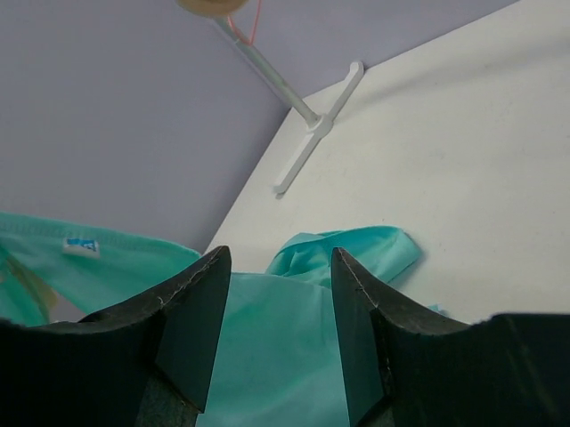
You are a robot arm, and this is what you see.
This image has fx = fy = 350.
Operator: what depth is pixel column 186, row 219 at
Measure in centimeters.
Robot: 86.9 cm from the camera.
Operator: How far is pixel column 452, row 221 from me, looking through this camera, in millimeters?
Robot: About 398 mm.
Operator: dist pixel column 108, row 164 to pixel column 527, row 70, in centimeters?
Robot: That's roughly 78.2 cm.
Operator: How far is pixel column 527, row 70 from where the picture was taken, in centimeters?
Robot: 45.2 cm, roughly.
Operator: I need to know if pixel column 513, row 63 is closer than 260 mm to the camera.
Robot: Nope
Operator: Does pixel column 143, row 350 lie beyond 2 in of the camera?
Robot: Yep
